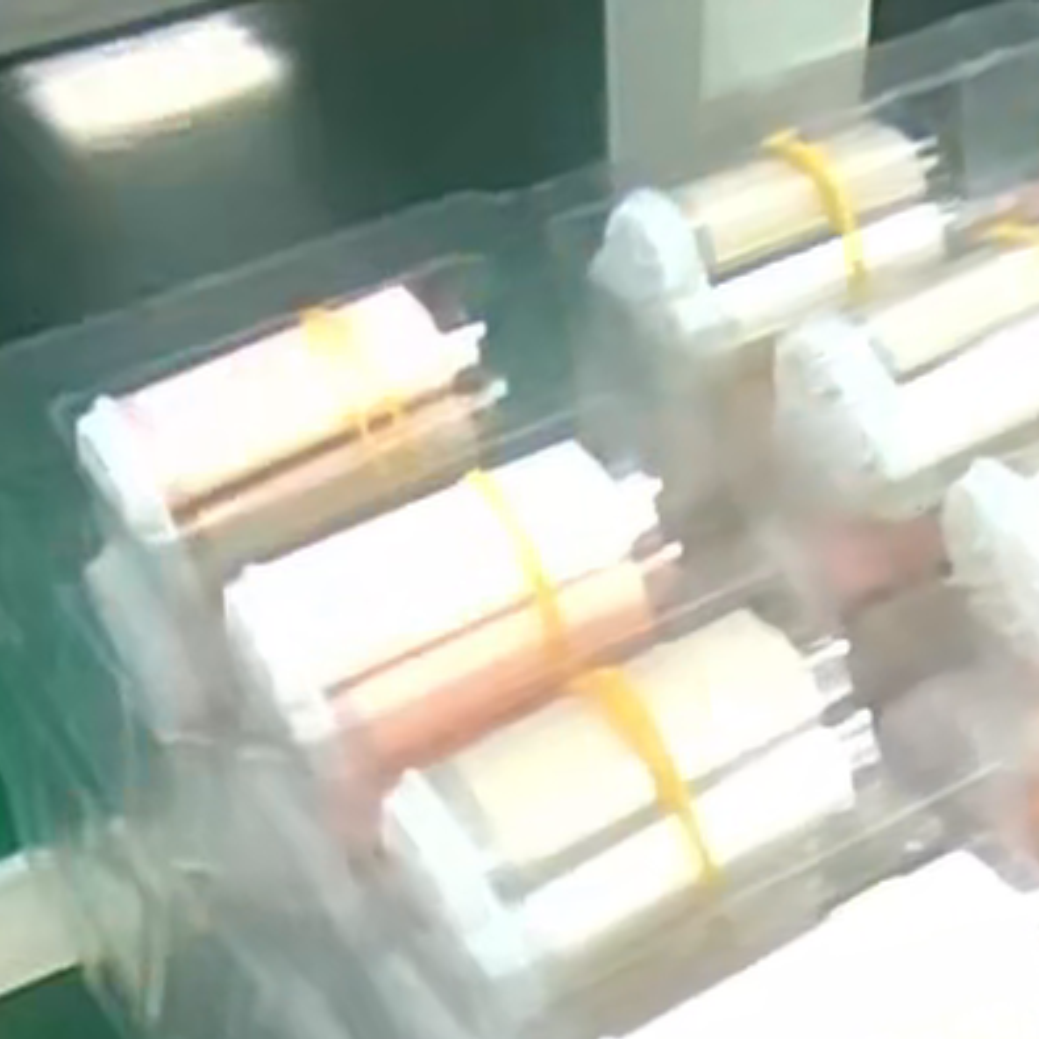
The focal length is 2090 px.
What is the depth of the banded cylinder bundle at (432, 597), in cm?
32.3
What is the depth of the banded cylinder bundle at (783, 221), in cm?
38.9
